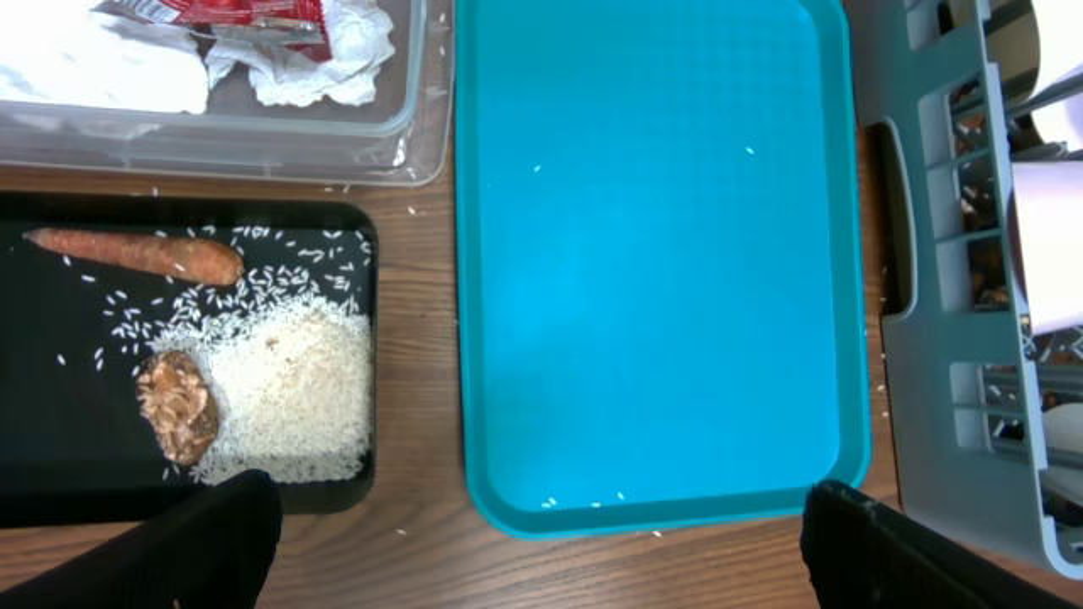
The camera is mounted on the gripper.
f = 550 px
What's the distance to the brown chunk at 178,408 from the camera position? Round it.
0.33 m
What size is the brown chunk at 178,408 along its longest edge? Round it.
0.07 m
